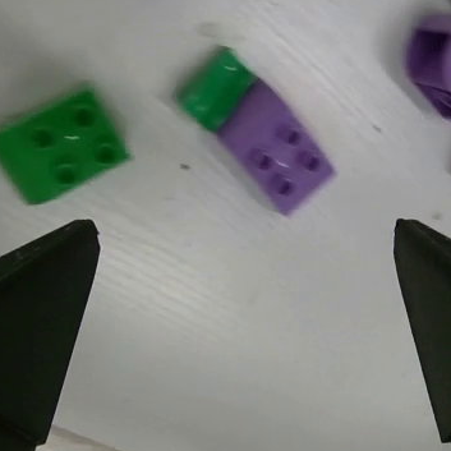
[request] Tapping the green lego located at (214, 92) on its right side as the camera sees it: will that move the green lego located at (214, 92) away from the small green plastic studded brick located at (58, 146)?
A. no
B. yes
[reply] A. no
[request] Which way, rightward or leftward in the camera's view, must the small green plastic studded brick located at (58, 146) be slid to knock into the purple lego located at (267, 139)?
A. rightward
B. leftward
[reply] A. rightward
